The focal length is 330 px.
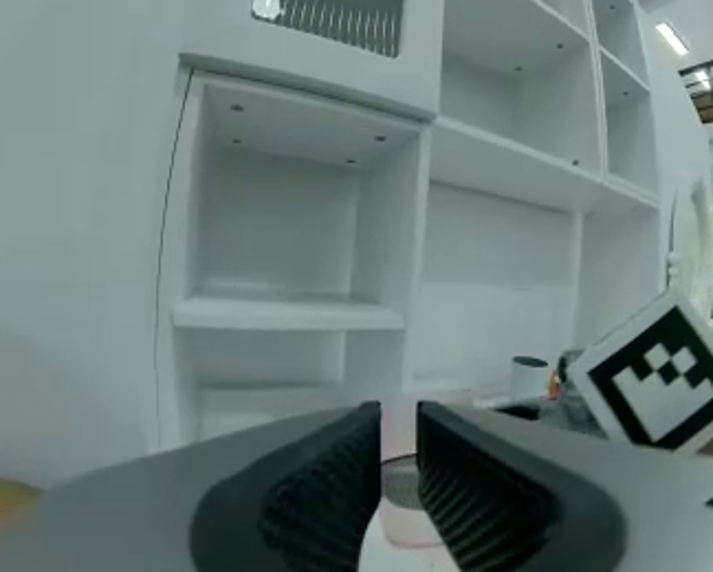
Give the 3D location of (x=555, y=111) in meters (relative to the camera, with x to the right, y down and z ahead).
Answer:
(0.430, -0.374, 0.580)

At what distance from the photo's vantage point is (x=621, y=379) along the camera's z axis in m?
0.11

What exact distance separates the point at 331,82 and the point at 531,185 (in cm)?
48.4

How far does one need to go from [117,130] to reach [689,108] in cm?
253.5

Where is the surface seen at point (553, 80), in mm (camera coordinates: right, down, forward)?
(434, -452, 572)

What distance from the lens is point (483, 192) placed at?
2.286 feet

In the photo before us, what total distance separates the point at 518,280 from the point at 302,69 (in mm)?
684

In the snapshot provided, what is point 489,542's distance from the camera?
0.07 meters

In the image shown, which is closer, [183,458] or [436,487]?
[183,458]

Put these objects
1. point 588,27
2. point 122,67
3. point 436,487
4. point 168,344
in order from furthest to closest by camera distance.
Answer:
point 588,27, point 122,67, point 168,344, point 436,487

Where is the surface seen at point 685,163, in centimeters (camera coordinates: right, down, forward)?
(168.8, -58.1, 115.5)

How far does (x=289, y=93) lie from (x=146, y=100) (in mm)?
279

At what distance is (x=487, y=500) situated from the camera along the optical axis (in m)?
0.07

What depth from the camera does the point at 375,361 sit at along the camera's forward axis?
18.74 inches

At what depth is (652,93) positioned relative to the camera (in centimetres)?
57.1

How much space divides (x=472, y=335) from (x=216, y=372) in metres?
0.53

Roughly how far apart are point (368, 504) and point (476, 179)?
2.033 feet

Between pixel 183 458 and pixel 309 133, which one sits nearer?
pixel 183 458

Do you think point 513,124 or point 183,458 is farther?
point 513,124

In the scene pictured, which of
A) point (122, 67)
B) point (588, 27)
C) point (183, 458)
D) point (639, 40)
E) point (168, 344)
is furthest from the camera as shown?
point (639, 40)

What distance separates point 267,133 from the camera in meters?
0.42

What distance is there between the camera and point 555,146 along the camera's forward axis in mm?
593

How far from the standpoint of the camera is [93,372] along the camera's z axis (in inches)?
17.08
